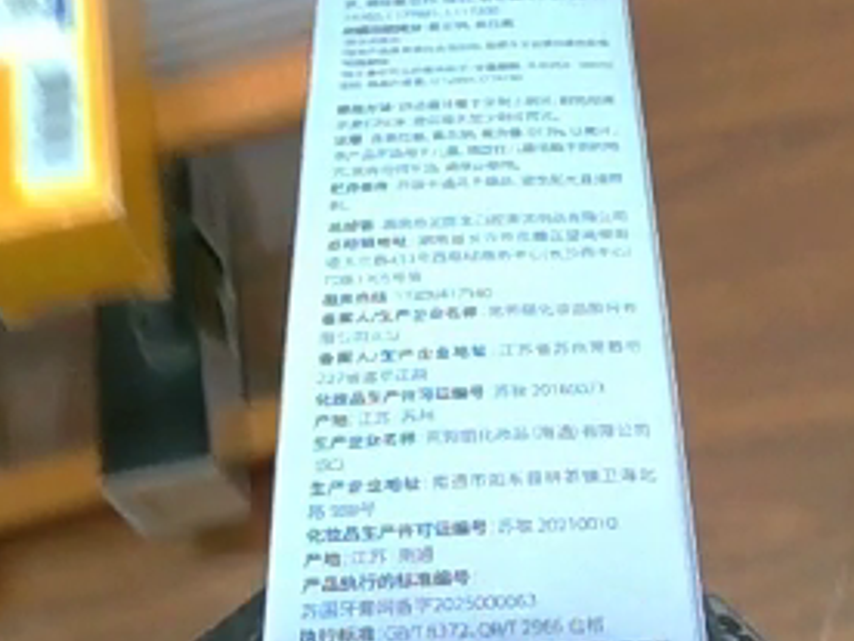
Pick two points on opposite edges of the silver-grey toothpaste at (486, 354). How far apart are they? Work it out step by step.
True span ≈ 4.3 cm
Opposite edges: (286, 354), (672, 354)
Span in the image = 672 - 286 = 386 px
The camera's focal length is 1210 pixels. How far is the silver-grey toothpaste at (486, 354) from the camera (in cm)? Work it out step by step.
Depth = focal length · true span / span in the image = 1210 · 4.3 / 386 = 13.5 cm
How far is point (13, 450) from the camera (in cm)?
49.0
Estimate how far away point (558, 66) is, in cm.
15.6
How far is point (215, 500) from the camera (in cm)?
43.2
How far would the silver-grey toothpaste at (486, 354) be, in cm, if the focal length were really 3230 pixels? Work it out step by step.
Depth = focal length · true span / span in the image = 3230 · 4.3 / 386 = 36.0 cm
